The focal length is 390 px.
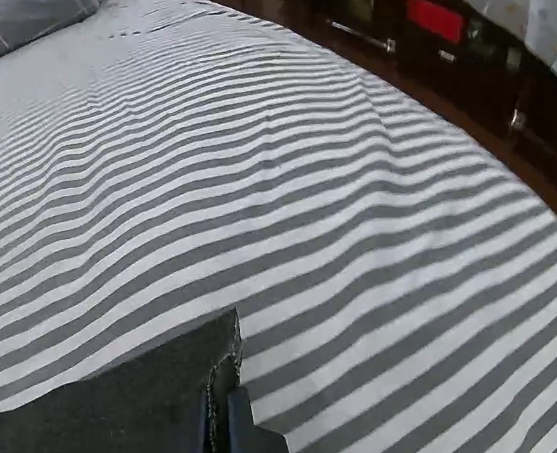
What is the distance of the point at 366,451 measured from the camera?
0.423 ft

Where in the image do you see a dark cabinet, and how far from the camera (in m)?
[505, 51], 0.945 m

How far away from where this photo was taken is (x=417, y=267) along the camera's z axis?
192 millimetres

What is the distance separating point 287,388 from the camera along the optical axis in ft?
0.49

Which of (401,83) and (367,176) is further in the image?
(401,83)

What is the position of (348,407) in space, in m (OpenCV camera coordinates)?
(0.030, 0.070, 0.142)

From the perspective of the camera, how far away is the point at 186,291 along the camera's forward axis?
18.4cm

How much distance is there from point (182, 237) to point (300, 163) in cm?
9.2

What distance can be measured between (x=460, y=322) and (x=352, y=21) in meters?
1.69

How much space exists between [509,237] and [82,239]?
260mm

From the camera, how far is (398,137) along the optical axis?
28.3 cm

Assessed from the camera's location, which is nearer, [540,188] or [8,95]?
[8,95]

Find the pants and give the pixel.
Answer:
(213, 349)

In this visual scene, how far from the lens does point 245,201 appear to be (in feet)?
0.75

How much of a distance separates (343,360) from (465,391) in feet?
0.19

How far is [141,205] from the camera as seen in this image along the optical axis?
0.23 meters

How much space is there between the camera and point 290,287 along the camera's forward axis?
184mm

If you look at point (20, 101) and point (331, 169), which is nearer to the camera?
point (331, 169)

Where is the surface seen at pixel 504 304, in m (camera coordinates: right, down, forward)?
(0.119, 0.034, 0.175)
